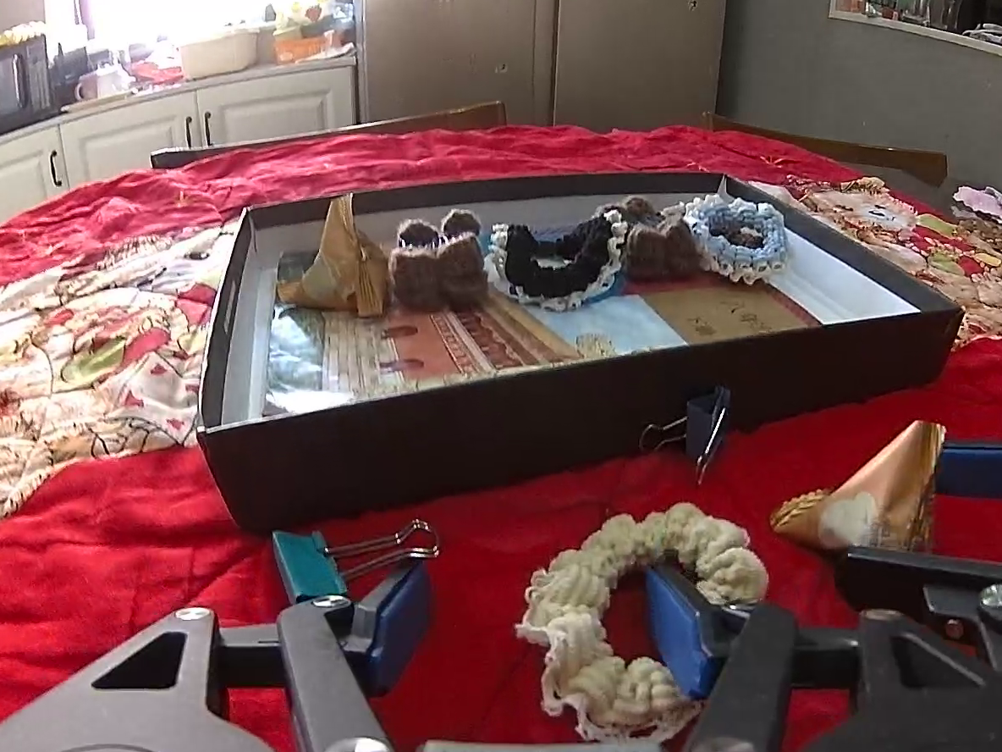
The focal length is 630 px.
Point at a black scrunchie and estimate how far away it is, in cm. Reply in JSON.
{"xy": [585, 248], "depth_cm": 29.2}
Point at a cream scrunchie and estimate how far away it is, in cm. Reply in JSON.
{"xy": [618, 699], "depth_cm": 12.9}
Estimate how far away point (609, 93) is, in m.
1.41
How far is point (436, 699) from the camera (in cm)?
14.1
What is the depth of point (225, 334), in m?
0.22
